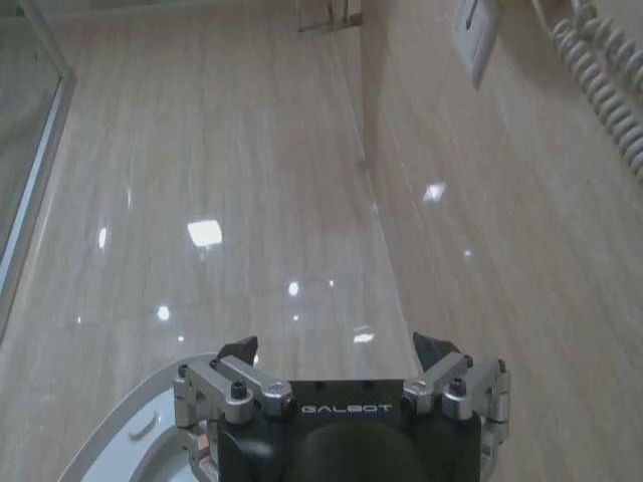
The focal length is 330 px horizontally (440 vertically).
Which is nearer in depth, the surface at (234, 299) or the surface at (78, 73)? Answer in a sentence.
Pretty sure it's the surface at (234, 299).
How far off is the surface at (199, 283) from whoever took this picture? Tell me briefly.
Roughly 88.8 centimetres.
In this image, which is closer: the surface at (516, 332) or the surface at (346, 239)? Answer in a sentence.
The surface at (516, 332) is closest.
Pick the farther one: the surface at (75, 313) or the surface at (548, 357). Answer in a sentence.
The surface at (75, 313) is farther.
